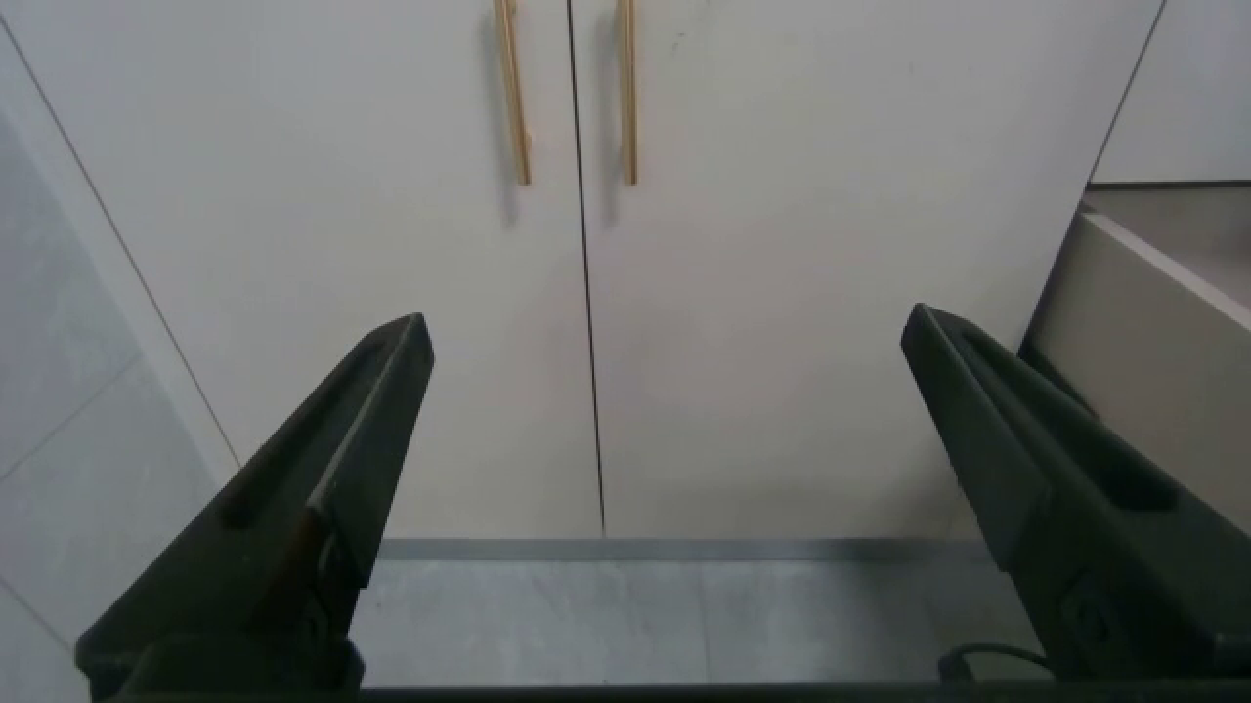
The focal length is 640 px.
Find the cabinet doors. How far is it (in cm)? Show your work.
Pixel: (782, 293)
Edge pixels: (591, 269), (1048, 269)
Apparent size = 1048 - 591 = 457 px
Actual size ~ 40.1 cm
Distance from the camera = focal length * actual size / apparent size = 640 * 40.1 / 457 = 56.2 cm
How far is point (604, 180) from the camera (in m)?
0.506
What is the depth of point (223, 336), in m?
0.585
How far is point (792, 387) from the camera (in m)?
0.636
